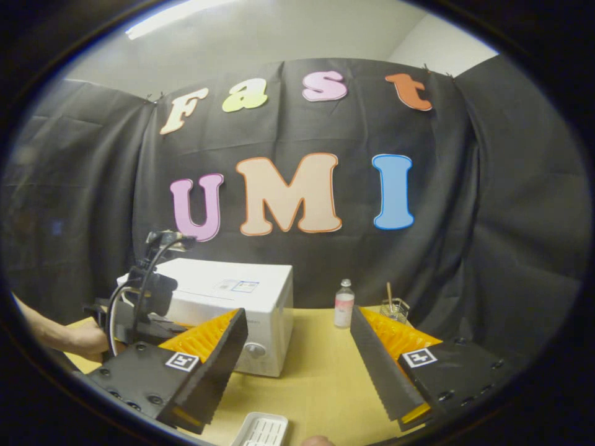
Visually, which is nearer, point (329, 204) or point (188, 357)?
point (188, 357)

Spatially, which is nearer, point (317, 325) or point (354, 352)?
point (354, 352)

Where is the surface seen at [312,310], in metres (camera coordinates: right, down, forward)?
(0.059, 0.383, 0.694)

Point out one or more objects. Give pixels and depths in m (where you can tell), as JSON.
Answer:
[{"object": "table", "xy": [321, 377]}, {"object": "small bottle", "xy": [343, 304], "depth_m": 0.556}, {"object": "white tray", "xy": [262, 431]}]

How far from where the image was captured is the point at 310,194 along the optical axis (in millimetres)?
677

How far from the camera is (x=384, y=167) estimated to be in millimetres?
635

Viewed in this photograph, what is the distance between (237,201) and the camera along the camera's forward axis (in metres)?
0.724

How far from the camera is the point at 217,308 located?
30.9 cm

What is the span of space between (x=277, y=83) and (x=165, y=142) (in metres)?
0.648

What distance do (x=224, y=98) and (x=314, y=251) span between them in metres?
0.907

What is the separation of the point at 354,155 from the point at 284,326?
0.641 m

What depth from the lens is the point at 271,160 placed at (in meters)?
0.694

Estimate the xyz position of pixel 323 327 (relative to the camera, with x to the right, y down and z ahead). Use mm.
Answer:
(88, 395, 569)

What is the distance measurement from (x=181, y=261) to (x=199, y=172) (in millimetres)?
423

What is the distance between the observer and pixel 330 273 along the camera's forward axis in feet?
2.276

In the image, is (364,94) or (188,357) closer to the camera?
(188,357)

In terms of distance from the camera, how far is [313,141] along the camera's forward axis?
66.9 centimetres

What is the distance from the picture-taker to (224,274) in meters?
0.482
